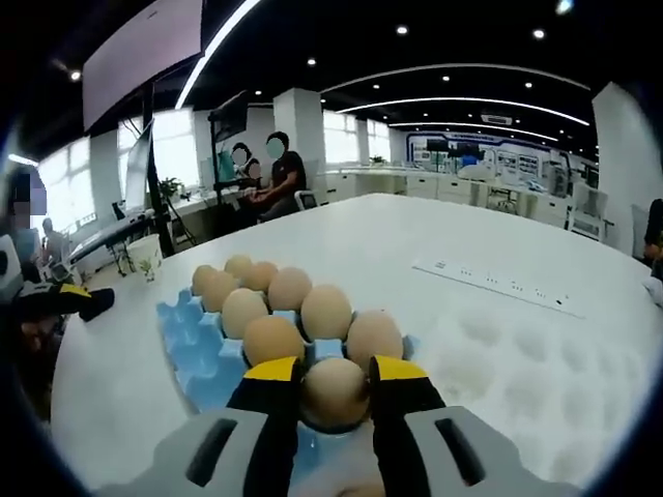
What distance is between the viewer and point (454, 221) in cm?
52.6

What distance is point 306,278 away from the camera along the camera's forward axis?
0.628 ft

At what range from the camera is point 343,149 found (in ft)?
18.613

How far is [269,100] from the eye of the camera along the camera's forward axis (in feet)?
12.830

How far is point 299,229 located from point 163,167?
4.432 metres

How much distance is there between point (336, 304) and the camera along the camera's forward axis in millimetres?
159

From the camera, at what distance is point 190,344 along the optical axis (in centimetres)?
14.5

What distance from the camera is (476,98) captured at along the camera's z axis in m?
3.012

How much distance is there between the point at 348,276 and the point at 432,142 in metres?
5.882

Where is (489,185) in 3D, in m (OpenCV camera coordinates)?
(1.752, -0.811, 1.932)

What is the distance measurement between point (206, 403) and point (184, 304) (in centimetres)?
14.9

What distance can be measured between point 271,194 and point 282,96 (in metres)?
3.199

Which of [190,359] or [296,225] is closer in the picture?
[190,359]

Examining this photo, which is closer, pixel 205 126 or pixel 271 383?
pixel 271 383

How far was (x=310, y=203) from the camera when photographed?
1.902 meters

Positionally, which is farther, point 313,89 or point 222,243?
point 313,89

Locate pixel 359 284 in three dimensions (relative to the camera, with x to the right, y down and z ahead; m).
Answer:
(0.032, 0.035, 0.280)

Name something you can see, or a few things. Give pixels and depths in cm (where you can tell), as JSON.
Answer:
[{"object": "tan egg", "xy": [335, 391], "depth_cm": 9.4}, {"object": "blue egg tray", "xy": [197, 352], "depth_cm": 14.2}, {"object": "white tray", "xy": [518, 362]}]
